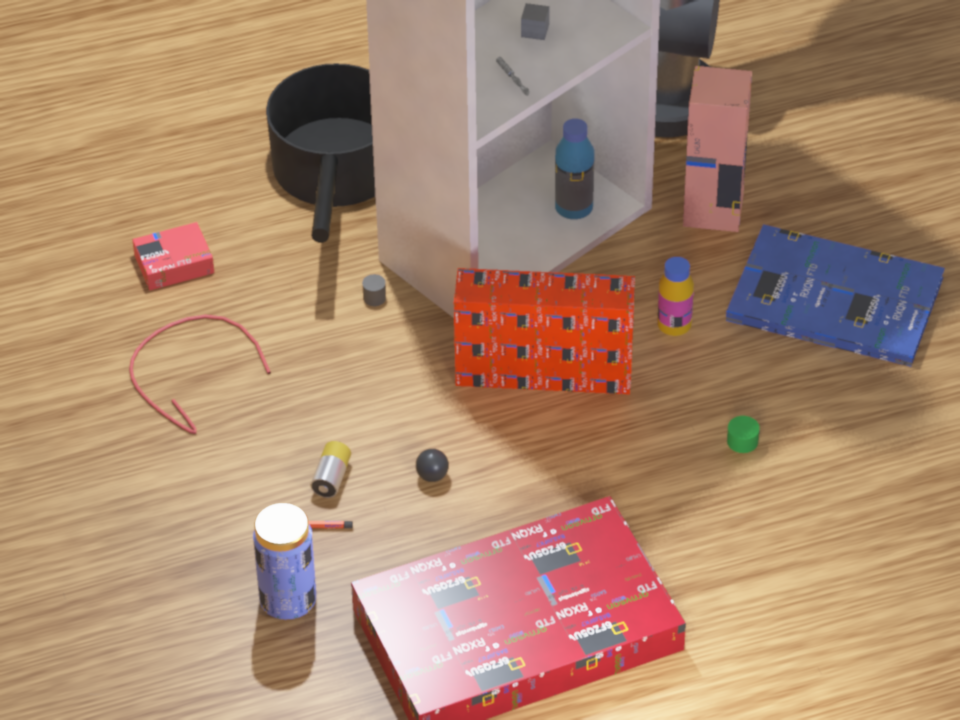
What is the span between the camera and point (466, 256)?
3800mm

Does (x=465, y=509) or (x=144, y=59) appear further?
(x=144, y=59)

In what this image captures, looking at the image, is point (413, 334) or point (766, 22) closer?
point (413, 334)

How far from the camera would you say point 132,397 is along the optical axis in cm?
382.0

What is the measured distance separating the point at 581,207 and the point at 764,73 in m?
0.379

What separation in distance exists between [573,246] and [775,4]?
0.551 metres

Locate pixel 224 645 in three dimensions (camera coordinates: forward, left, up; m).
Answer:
(3.562, 0.287, -0.320)

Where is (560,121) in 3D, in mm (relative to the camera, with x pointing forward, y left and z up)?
(4063, -103, 305)

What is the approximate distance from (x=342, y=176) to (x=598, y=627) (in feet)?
2.564

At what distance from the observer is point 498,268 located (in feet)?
12.941

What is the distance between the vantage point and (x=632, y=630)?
11.504ft

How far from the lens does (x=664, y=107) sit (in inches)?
161.77

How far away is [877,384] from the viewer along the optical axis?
150.47 inches

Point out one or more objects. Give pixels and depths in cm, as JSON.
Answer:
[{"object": "block", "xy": [535, 21], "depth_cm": 376.8}, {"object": "bottle", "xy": [675, 298], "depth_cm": 383.2}]

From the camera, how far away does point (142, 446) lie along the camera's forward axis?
3767 millimetres

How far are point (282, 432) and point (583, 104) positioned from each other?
0.591 meters

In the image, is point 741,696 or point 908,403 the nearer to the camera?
point 741,696

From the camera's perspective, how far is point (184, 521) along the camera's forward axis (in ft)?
12.096
